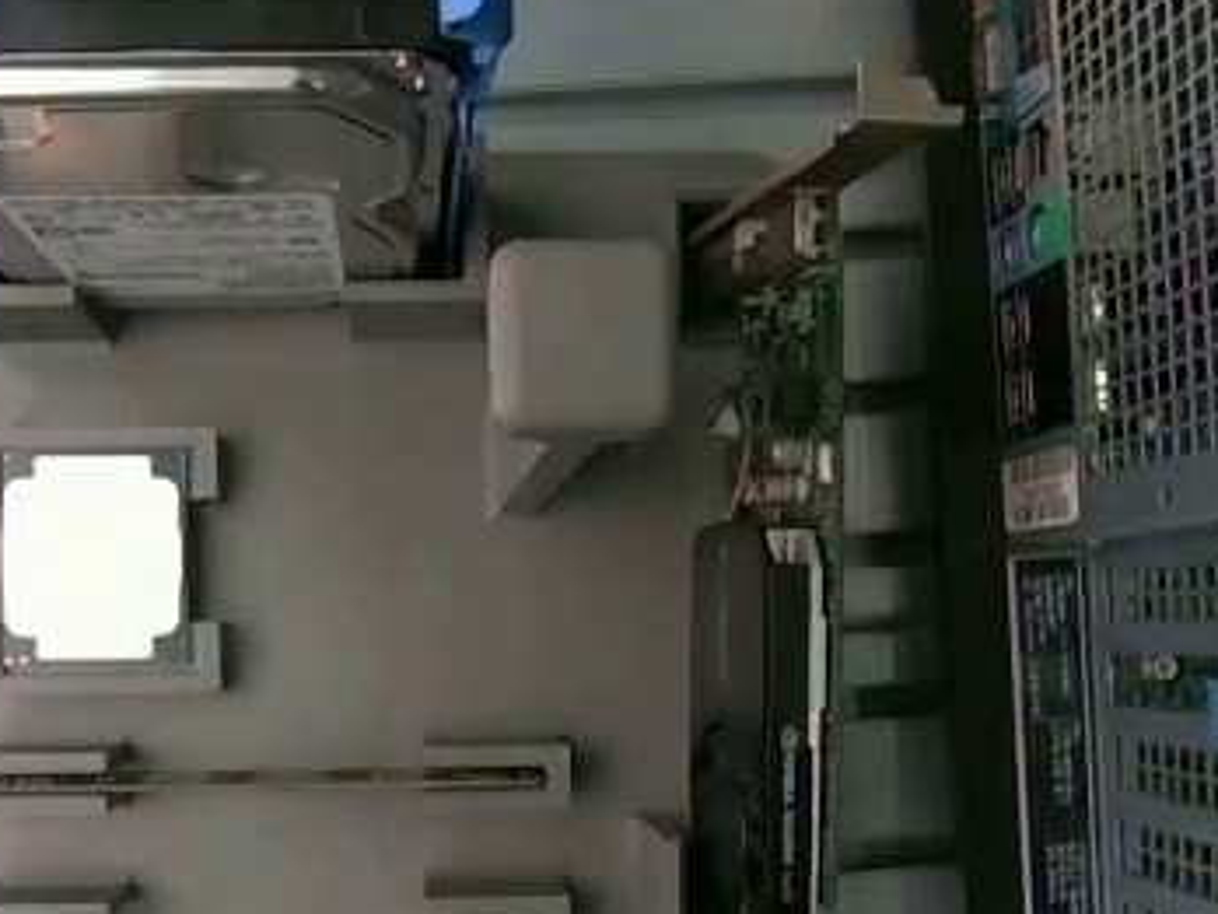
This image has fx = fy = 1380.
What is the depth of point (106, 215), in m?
0.261
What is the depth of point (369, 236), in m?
0.280
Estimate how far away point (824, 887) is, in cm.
28.1
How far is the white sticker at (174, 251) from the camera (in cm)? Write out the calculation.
True size ~ 6.4 cm
Endpoints: (41, 254), (342, 248)
Size in the image = sqrt((342 - 41)**2 + (254 - 248)**2) = 301 px
Depth = focal length * true size / size in the image = 1380 * 6.4 / 301 = 29.3 cm
